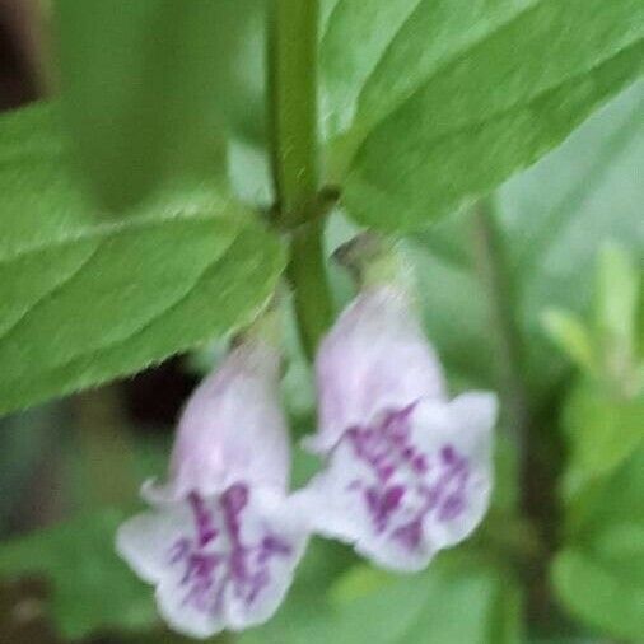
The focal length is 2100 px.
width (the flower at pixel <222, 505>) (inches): 0.2
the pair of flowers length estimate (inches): 0.5
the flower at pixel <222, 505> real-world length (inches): 0.4
